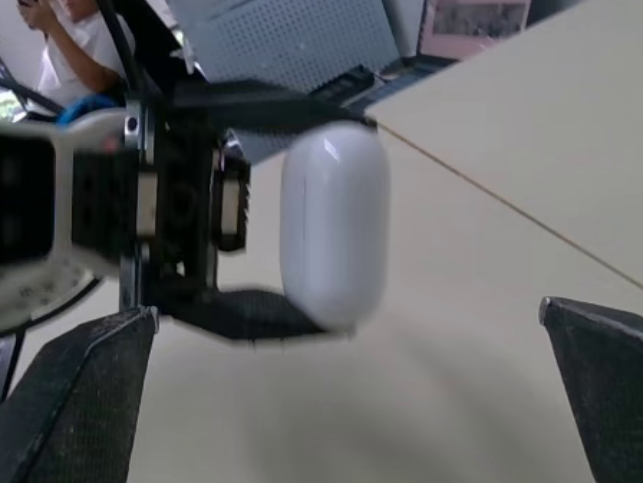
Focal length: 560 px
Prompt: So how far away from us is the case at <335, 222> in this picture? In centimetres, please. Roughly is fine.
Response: About 14 cm.

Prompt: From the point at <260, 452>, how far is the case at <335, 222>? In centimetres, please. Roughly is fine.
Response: About 20 cm apart.

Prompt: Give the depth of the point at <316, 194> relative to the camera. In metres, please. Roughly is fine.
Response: I'd say 0.14 m.

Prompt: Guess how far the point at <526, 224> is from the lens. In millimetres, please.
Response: 379 mm or so.

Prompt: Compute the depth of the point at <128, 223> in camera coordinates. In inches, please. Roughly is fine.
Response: Maybe 7 in.

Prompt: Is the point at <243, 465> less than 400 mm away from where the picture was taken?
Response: yep

